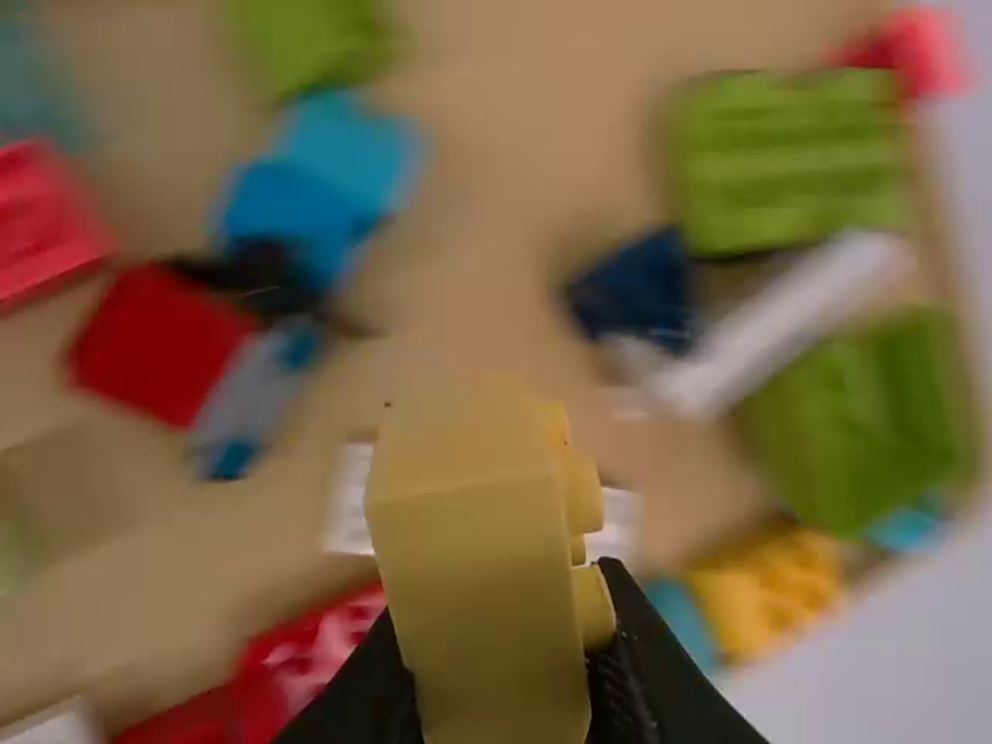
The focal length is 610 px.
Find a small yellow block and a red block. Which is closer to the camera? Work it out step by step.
Small yellow block: pixel (763, 589), depth ≈ 21.2 cm
Red block: pixel (157, 344), depth ≈ 14.8 cm
Depths: 14.8 < 21.2
Closer: red block
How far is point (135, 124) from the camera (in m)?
0.17
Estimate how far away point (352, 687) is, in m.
0.06
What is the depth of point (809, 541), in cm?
22.0
